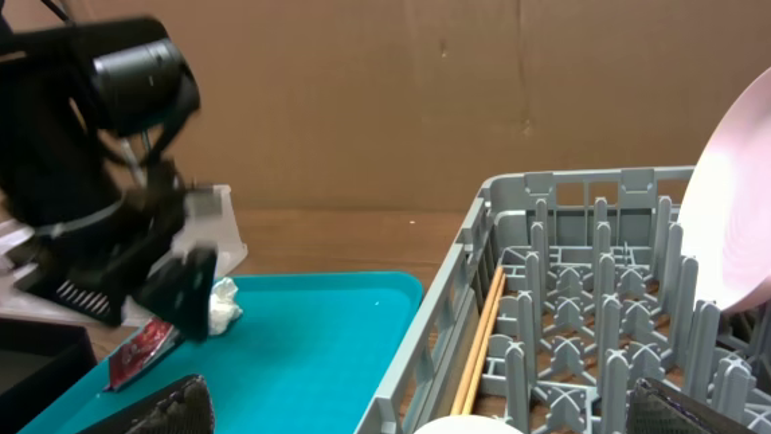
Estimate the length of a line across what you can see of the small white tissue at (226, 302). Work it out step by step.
Real size ≈ 5.7 cm
Opposite edges: (226, 277), (226, 329)
Apparent size = 329 - 277 = 52 px
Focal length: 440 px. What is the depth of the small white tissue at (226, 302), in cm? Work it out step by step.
Depth = focal length · real size / apparent size = 440 · 5.7 / 52 = 48.2 cm
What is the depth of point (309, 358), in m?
0.403
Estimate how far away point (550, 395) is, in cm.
29.5
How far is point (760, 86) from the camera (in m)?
0.324
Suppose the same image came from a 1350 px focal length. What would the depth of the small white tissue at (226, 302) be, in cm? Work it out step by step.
Depth = focal length · real size / apparent size = 1350 · 5.7 / 52 = 148.0 cm
